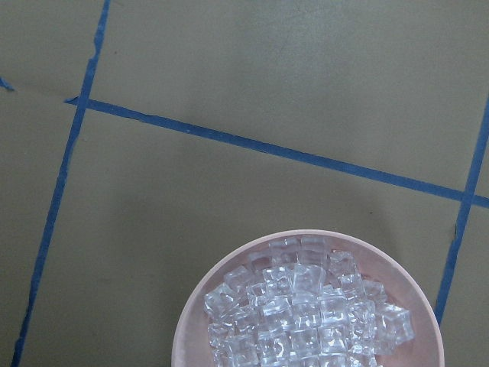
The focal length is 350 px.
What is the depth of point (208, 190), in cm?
36.2
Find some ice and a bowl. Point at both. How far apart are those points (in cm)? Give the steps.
Ice: at (308, 277), depth ~ 29.8 cm
Bowl: at (423, 351), depth ~ 27.9 cm
Gap across the image ~ 10.3 cm
Depth gap = 29.8 - 27.9 = 1.9 cm
Straight-line distance = sqrt(gap across the image**2 + depth gap**2) = sqrt(10.3**2 + 1.9**2) = 10.5 cm
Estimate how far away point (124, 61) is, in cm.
36.6
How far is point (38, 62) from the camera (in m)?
0.37
